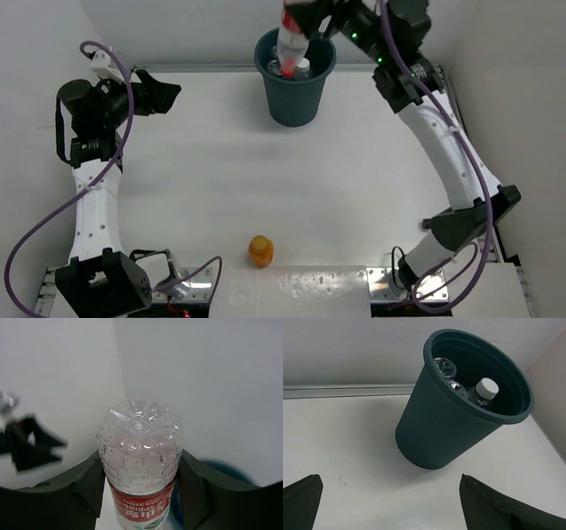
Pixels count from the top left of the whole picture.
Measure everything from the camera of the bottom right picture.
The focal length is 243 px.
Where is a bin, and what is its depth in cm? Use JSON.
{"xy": [443, 431], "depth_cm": 46.2}
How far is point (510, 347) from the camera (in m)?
0.82
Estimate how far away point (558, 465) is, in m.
0.79
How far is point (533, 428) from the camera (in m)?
0.86
